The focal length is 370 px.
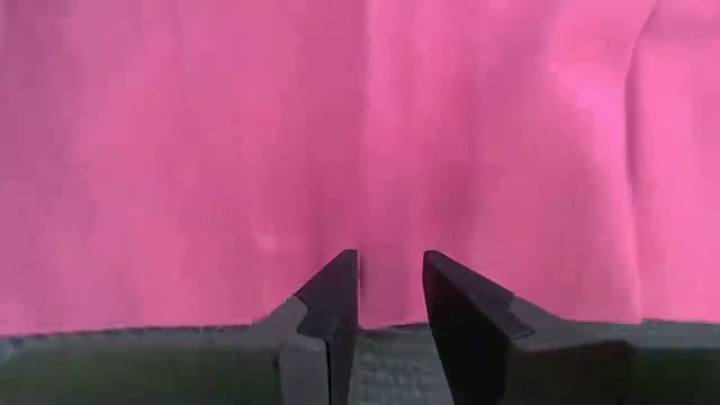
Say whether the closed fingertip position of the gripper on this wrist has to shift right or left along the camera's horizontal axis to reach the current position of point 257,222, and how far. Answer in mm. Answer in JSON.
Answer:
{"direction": "left", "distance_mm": 45}

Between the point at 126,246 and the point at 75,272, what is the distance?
0.017m

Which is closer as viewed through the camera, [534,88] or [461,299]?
[461,299]

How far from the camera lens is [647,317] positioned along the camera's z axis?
13.2 cm

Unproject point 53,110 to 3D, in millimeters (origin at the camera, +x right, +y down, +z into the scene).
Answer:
(-98, -30, 113)

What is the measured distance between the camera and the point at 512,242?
126mm

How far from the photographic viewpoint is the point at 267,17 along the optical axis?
0.122 metres

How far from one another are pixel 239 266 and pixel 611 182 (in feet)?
0.436

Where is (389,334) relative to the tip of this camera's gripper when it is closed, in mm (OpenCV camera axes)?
(-1, 24, 12)

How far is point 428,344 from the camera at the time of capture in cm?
12.3

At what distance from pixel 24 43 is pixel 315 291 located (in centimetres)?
12.4

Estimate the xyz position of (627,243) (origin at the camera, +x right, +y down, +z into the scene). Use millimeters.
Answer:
(96, 14, 130)

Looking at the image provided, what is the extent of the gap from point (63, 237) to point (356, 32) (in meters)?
0.115

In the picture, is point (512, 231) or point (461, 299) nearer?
point (461, 299)

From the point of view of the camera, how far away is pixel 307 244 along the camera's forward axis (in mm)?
121

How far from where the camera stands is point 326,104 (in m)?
0.123

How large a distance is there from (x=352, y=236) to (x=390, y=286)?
0.069 feet

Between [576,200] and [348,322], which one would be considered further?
[576,200]

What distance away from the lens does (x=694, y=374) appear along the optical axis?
0.116ft

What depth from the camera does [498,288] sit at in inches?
3.13

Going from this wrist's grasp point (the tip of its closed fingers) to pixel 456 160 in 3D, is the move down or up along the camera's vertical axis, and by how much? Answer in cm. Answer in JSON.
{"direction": "up", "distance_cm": 3.5}

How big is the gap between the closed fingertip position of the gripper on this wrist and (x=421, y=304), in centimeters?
2.2

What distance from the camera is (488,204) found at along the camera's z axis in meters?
0.126

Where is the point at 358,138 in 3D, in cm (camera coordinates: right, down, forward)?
(-0.2, -2.2, 12.3)

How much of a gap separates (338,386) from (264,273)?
0.059 metres
